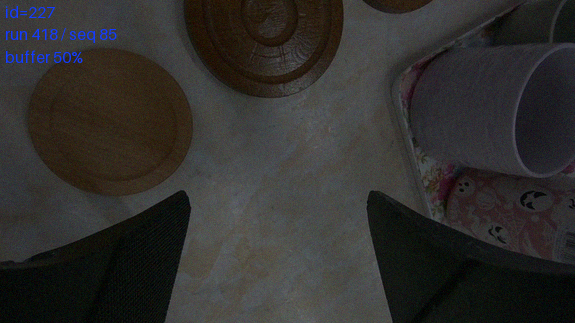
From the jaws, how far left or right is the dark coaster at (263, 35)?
Close to 1.0 cm left.

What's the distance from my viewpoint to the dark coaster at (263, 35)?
Roughly 20.7 cm from the viewpoint.

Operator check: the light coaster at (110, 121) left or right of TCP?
For the light coaster at (110, 121), it's left.

